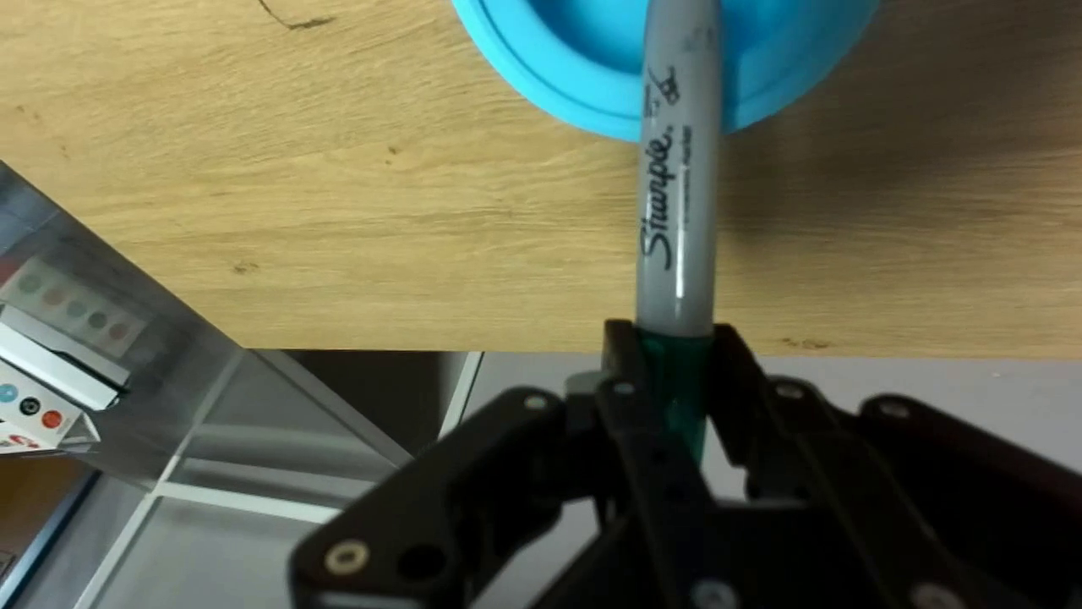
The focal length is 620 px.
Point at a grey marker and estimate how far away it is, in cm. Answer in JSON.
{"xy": [681, 66], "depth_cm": 14.9}
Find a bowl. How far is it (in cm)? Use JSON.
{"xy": [561, 45], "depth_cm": 18.1}
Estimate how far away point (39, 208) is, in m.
0.562
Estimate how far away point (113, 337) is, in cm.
75.0
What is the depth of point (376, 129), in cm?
31.0
